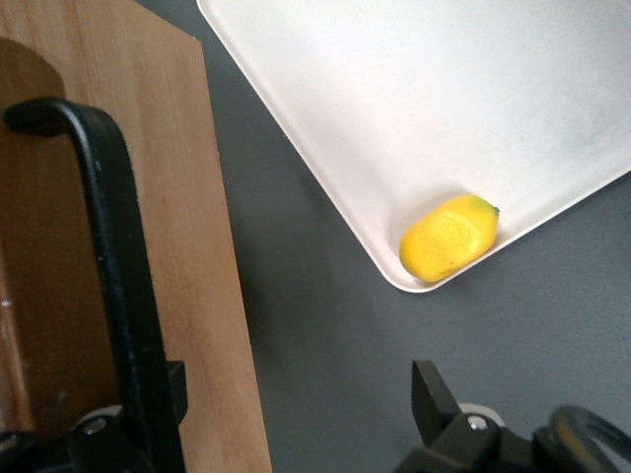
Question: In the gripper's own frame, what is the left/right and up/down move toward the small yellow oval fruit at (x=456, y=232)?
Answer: Right: 11.0 cm, up: 4.0 cm.

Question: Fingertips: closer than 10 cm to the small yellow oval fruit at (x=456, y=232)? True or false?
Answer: False.

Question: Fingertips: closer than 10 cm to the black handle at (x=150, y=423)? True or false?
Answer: True.

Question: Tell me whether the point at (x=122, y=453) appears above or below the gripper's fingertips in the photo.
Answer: Below.

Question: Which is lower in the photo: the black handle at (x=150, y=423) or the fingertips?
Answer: The black handle at (x=150, y=423).

